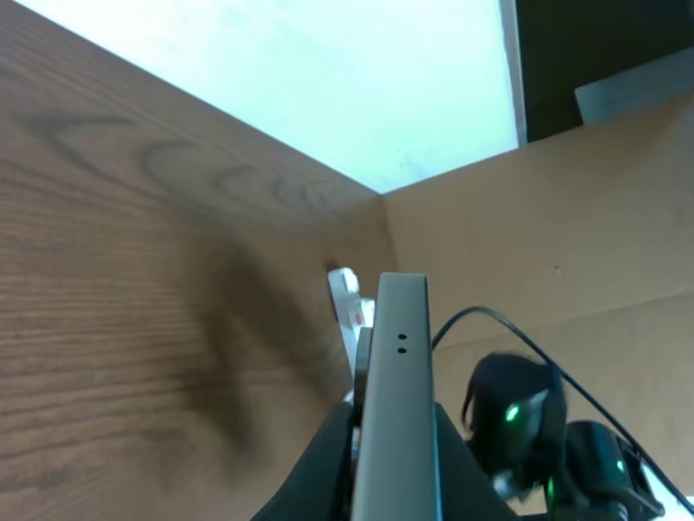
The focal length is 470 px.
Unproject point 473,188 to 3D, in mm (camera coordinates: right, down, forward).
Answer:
(304, -171, 1103)

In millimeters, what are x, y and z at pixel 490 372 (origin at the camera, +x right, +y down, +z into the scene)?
(112, 87, 355)

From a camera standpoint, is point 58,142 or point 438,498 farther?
point 58,142

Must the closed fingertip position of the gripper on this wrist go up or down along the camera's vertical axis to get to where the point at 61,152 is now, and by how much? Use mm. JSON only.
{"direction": "up", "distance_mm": 117}

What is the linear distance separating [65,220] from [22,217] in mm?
31

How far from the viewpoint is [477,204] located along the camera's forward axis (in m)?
1.10

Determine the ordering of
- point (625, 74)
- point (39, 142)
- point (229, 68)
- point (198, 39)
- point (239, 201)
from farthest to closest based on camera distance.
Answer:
point (625, 74), point (239, 201), point (229, 68), point (198, 39), point (39, 142)

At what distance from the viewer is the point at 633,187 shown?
3.115 ft

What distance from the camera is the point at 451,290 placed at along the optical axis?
3.659 ft

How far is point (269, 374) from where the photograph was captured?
554mm

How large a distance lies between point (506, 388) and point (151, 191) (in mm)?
361

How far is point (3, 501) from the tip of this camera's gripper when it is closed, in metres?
0.29

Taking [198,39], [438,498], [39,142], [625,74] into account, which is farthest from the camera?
[625,74]

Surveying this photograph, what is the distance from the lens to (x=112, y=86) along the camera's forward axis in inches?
17.70

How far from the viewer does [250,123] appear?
2.205 feet

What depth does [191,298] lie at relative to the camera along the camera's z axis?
1.540 feet

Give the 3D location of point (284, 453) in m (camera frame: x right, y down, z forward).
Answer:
(-0.069, 0.217, 0.535)

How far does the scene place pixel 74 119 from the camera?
0.40 meters

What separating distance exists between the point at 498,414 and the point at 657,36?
0.91 metres

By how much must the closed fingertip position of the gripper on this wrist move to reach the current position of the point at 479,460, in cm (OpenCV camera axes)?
(9.3, 11.9, 25.5)

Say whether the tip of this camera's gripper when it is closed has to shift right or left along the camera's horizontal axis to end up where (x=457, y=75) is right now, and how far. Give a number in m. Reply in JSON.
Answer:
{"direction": "right", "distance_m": 0.149}

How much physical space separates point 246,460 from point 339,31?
0.45 meters

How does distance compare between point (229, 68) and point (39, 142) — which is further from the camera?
point (229, 68)

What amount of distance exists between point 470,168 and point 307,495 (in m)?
1.12

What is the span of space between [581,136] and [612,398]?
1.892 feet

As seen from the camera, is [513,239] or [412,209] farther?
[412,209]

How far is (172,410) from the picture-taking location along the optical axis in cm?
40.9
